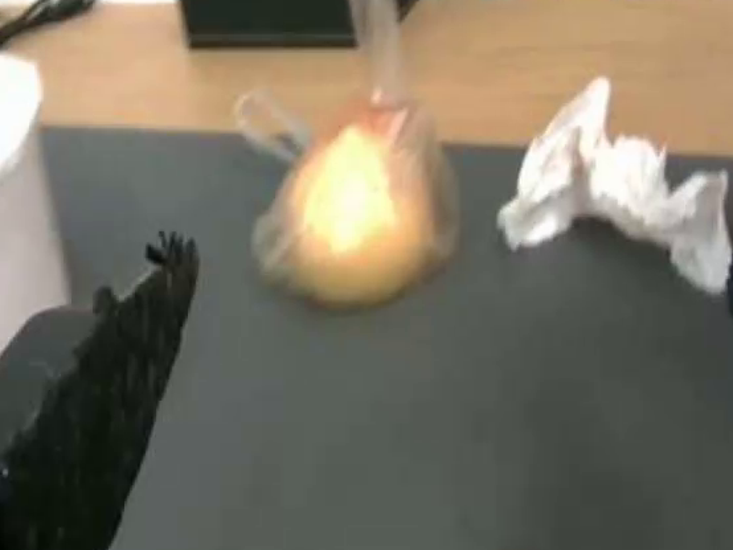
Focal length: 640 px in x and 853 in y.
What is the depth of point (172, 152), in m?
0.460
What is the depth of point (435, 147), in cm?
31.6
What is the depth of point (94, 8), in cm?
74.0
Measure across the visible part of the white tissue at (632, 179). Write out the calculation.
Physical size ≈ 9.0 cm
Edges: (526, 156), (723, 200)
Apparent size = √((723 - 526)² + (200 - 156)²) = 202 px
